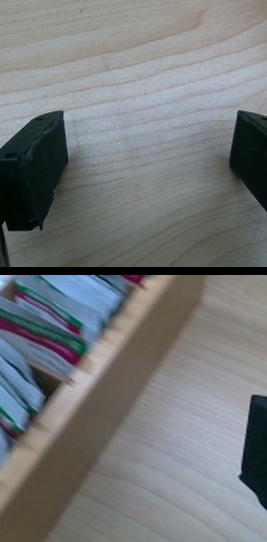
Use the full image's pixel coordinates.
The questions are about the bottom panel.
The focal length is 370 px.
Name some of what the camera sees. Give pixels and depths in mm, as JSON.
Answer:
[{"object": "tea box", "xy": [124, 394], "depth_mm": 219}]

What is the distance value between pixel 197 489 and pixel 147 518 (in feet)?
0.109

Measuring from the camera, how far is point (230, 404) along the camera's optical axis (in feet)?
0.819

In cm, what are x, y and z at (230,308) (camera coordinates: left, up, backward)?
(-7.2, 7.6, -29.0)

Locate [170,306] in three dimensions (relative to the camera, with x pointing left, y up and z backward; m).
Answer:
(-0.021, 0.061, -0.225)

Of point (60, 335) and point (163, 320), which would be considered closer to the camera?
point (60, 335)

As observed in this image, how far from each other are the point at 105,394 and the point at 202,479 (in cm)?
8.1

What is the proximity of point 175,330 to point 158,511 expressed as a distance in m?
0.123

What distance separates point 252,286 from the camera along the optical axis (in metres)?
0.302

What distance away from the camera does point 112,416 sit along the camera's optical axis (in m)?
0.218

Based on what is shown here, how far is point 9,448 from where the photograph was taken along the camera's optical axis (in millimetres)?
154

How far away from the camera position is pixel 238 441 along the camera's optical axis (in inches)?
9.32

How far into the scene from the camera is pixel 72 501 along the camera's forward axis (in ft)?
0.711

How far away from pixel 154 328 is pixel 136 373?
2.8 cm

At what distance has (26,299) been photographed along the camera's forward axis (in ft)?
0.669

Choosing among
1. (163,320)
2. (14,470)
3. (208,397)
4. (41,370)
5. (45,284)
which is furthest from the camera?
(208,397)

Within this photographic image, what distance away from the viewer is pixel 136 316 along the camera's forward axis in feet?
0.621

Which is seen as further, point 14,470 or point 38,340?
point 38,340
